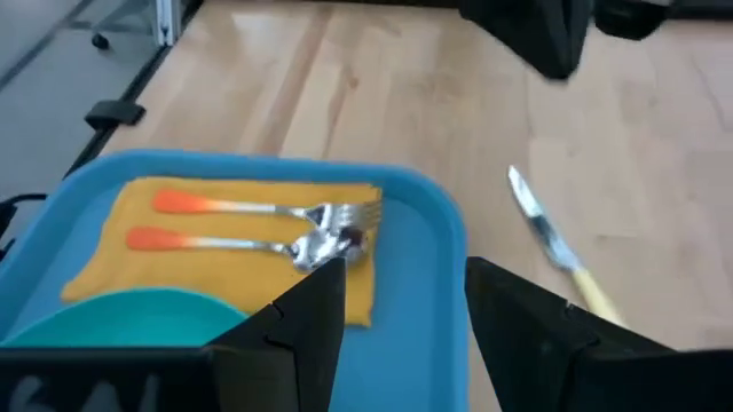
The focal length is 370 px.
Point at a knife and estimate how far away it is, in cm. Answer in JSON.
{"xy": [561, 255], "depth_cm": 28.8}
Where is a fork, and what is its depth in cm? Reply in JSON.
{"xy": [332, 216], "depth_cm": 29.9}
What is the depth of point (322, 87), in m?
0.402
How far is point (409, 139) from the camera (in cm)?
35.8
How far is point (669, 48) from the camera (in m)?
0.408
